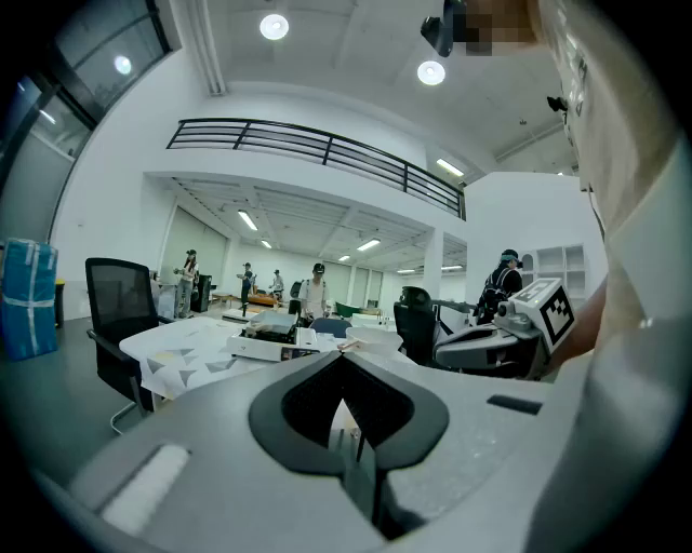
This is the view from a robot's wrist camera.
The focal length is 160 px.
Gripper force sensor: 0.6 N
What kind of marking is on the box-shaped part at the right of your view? A black and white square marker pattern
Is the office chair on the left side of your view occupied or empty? The chair on the left is empty.
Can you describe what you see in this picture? I see a wide fisheye view of a large white indoor workspace with tables, office chairs and several people, with gripper fingers close to the camera.
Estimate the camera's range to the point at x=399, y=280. 5.94 metres.
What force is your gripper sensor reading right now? My gripper force sensor reads 0.6 N.
